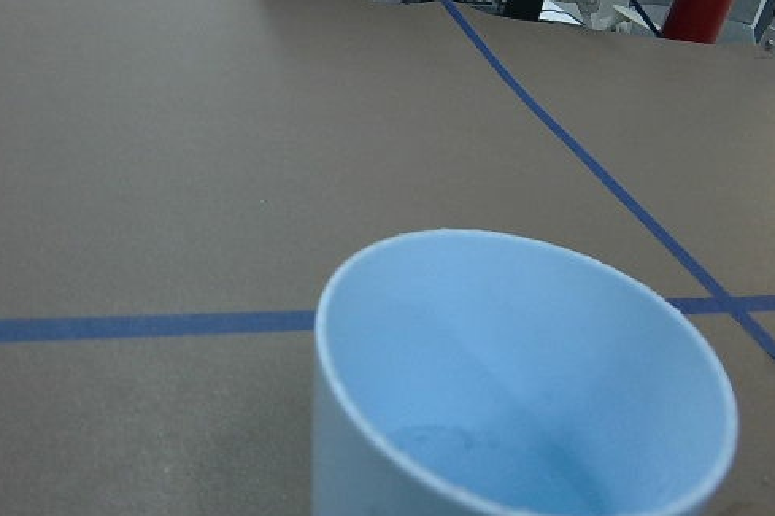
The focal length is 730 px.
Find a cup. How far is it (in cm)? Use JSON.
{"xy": [518, 404], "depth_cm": 18.0}
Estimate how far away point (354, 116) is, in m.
0.41
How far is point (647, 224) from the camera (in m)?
0.38
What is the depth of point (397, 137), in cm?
40.1
